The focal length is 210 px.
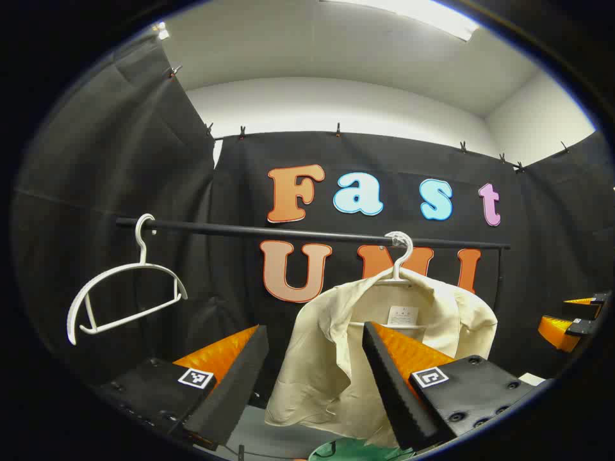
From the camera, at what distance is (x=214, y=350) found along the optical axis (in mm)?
93

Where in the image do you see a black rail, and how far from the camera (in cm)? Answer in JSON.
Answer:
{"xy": [290, 234], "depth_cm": 31.0}

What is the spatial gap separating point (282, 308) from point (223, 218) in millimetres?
583

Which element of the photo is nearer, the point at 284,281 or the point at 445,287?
the point at 445,287

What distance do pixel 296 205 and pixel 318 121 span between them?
75.3cm

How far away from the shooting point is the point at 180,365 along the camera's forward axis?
67 mm

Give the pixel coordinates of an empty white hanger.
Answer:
[123,288]

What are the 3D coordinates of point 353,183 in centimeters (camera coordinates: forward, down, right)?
(98.1, -26.8, 23.1)

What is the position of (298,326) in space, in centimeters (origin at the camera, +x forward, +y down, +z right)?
(38.4, 22.8, -2.0)

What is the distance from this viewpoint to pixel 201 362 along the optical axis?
77 millimetres

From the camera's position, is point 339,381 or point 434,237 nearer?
point 339,381

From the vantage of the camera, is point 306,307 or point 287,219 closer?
point 306,307

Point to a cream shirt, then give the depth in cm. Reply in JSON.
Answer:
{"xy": [328, 358], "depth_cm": 34.0}

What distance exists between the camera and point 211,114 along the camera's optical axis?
4.809 feet

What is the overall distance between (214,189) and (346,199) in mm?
704

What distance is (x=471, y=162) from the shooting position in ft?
2.97

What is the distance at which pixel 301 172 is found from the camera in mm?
1033

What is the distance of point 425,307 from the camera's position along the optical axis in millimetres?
293

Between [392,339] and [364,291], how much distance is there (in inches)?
9.11

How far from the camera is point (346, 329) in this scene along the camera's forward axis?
0.32 meters
